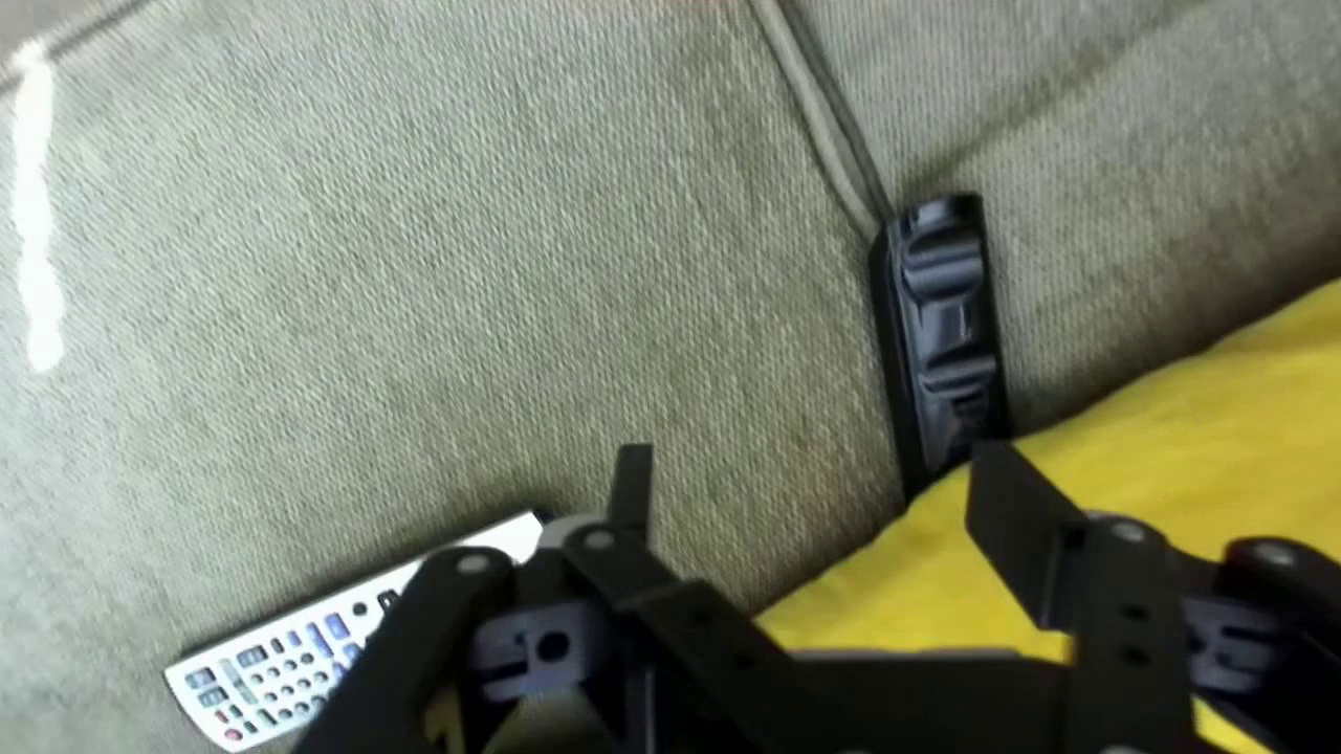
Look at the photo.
For this image, determine the depth of the yellow cushion. 25.2 cm
Let's figure out how wide the black remote located at 944,334 is. 4.2 cm
How far does the black remote located at 944,334 extend at its longest? 10.3 cm
